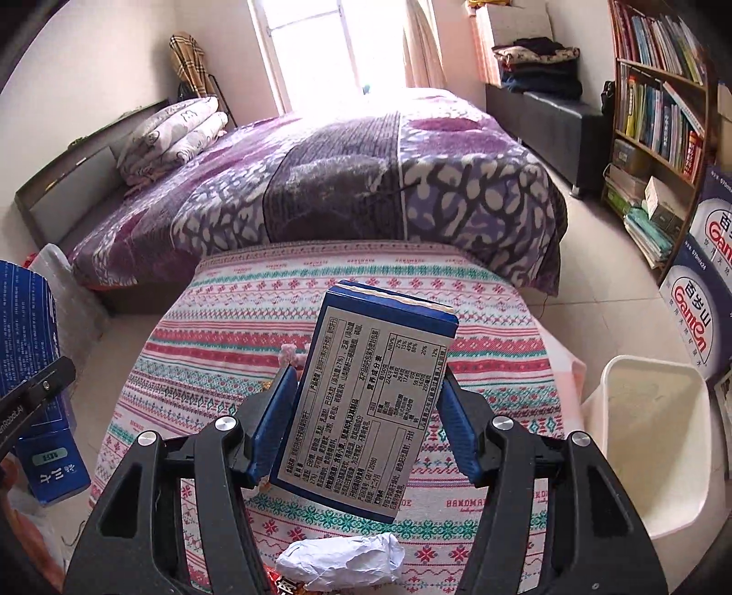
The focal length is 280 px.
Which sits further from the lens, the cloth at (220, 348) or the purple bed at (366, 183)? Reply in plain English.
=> In this photo, of the purple bed at (366, 183) and the cloth at (220, 348), the more distant one is the purple bed.
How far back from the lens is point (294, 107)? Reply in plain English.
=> In this image, the depth of point (294, 107) is roughly 209.4 cm.
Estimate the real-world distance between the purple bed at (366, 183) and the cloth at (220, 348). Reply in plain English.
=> The real-world distance between the purple bed at (366, 183) and the cloth at (220, 348) is approximately 34.6 cm.
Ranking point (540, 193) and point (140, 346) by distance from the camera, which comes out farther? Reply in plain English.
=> As for point (540, 193) and point (140, 346), the farther away is point (140, 346).
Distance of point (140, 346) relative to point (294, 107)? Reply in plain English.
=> Point (140, 346) lies at a distance from point (294, 107) of about 234.1 cm.
